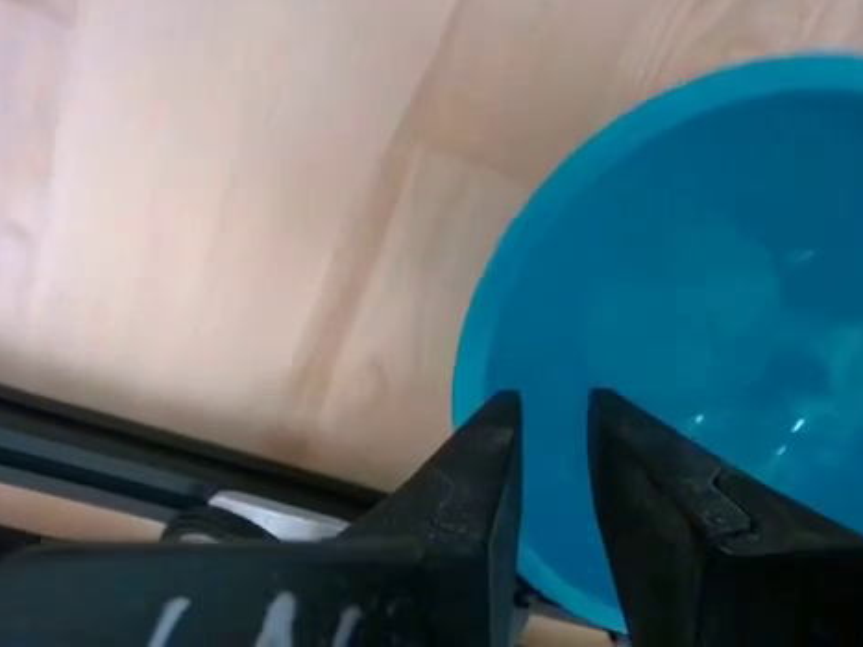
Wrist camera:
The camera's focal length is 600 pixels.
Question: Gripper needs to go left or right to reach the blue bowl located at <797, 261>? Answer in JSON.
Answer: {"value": "right"}

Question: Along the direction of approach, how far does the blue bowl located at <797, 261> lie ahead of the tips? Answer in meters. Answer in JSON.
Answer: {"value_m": 0.075}

